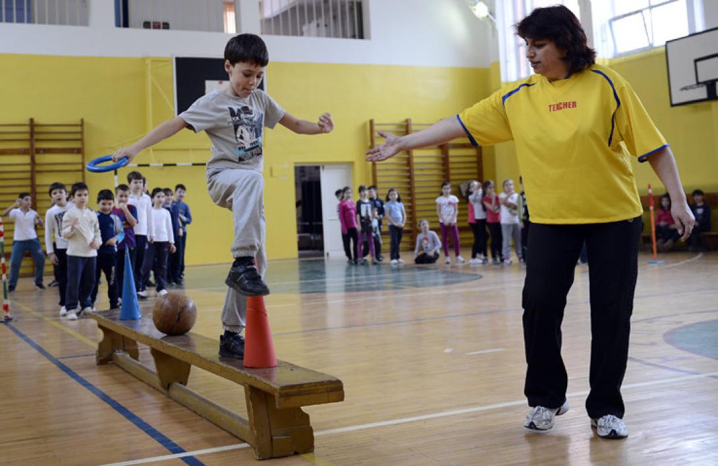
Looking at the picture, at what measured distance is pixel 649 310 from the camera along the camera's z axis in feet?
20.9

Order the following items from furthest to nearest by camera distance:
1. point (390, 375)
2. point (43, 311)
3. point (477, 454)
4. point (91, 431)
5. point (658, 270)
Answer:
point (658, 270)
point (43, 311)
point (390, 375)
point (91, 431)
point (477, 454)

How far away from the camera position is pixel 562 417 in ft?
10.4

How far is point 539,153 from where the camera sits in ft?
9.50

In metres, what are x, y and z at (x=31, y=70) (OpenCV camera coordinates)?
(-6.65, -3.30, 15.10)

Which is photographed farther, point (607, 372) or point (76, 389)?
point (76, 389)

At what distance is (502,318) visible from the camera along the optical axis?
641cm

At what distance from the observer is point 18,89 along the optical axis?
1507 centimetres

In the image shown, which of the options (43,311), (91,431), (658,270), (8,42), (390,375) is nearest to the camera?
(91,431)

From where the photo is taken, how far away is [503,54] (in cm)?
1805

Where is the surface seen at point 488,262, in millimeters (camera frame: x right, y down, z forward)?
(2333, 534, 13406)

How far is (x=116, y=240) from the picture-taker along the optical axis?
7.73 m

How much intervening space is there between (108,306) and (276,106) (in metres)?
5.93

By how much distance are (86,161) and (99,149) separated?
400 mm

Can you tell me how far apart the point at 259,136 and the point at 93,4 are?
44.7 ft

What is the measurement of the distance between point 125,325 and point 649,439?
10.3 feet

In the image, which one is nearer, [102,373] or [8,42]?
[102,373]

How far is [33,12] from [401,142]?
14751 millimetres

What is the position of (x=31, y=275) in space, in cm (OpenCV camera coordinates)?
(-665, 86, 1509)

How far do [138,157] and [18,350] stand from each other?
10457 millimetres

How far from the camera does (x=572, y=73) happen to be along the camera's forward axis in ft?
9.39

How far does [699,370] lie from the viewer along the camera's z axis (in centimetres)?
393

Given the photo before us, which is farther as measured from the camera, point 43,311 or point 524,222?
point 524,222
